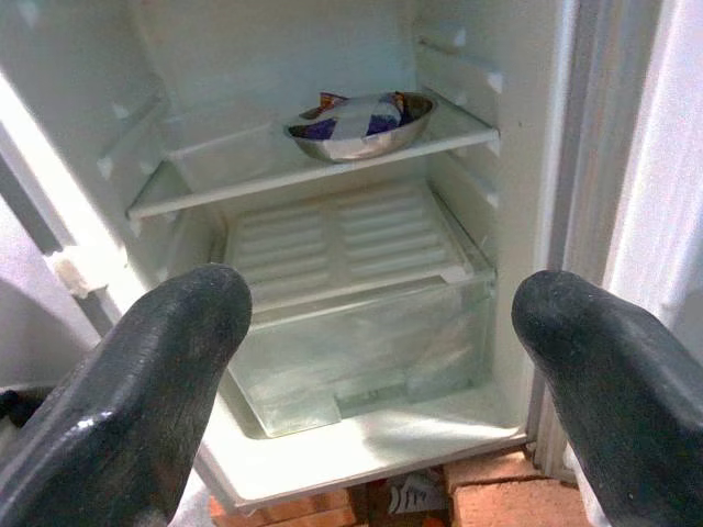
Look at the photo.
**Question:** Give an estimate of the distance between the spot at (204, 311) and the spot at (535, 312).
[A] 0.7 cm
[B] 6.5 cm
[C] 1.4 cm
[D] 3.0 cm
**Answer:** [B]

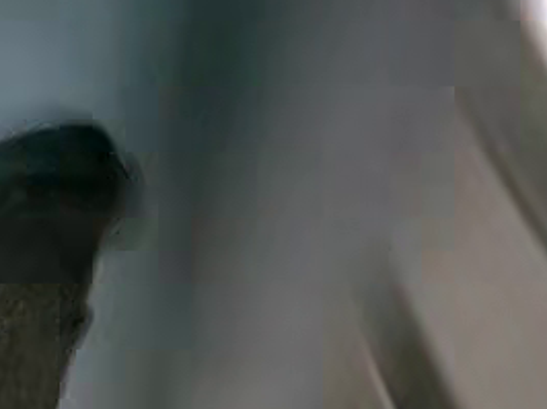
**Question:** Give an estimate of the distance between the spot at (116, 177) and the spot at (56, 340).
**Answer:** 1.9 cm

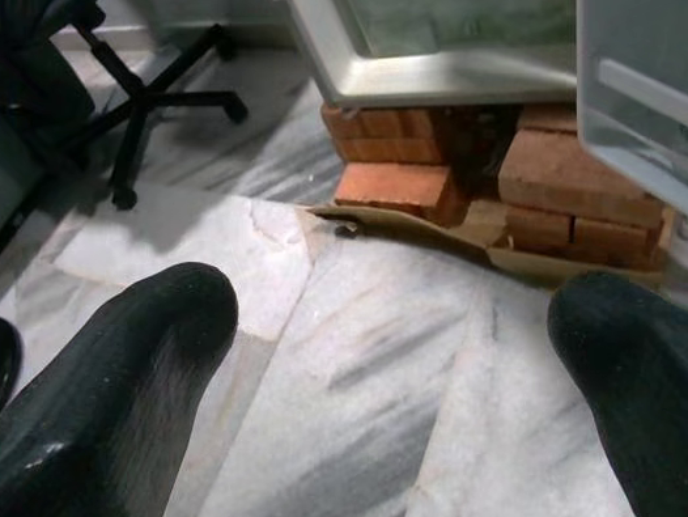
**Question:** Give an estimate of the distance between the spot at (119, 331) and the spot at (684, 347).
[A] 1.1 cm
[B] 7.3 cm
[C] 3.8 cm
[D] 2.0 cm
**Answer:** [B]

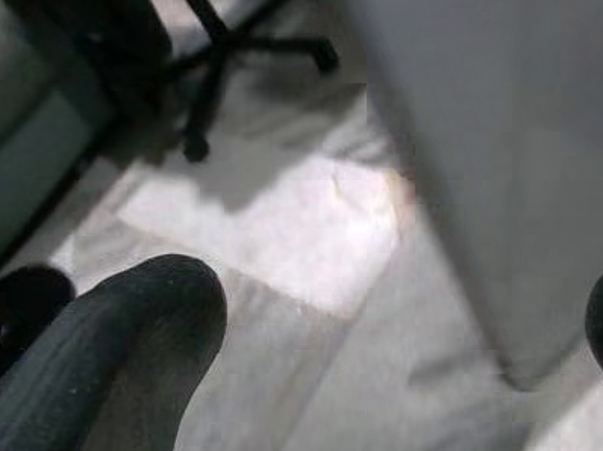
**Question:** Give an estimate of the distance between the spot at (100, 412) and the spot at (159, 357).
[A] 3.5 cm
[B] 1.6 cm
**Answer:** [B]

